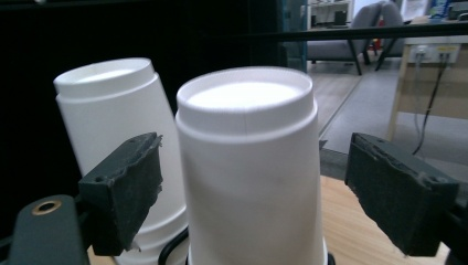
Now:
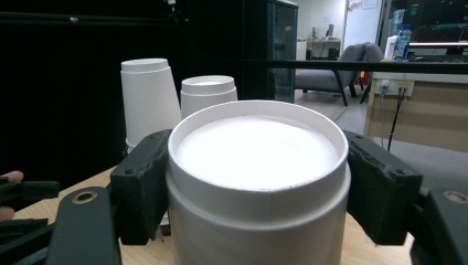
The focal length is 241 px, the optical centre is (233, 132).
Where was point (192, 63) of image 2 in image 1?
[192, 43]
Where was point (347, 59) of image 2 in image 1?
[362, 22]
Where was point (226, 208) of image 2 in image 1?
moved
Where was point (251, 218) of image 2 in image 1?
moved
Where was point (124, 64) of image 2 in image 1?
[56, 84]
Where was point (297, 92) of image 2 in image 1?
[308, 64]
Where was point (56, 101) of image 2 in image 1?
[37, 104]
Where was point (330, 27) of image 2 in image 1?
out of view
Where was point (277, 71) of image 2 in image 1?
[288, 44]
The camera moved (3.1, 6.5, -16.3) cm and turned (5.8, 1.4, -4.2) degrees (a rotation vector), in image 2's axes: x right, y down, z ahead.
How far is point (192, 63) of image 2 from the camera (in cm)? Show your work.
Match in image 1: (192, 43)
Lens distortion: small
With the camera's turn undone = (192, 43) rotated by (-5.8, -1.4, 4.2) degrees = (193, 67)
Shift in y = 67 - 63 = 4 px, too small to triangulate
Depth by eye ~ 147.0 cm
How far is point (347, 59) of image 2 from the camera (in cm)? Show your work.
Match in image 1: (362, 22)
Lens distortion: small
With the camera's turn undone = (362, 22) rotated by (-5.8, -1.4, 4.2) degrees = (356, 60)
Shift in x = 356 - 347 = 9 px, too small to triangulate
Depth by eye ~ 322.0 cm
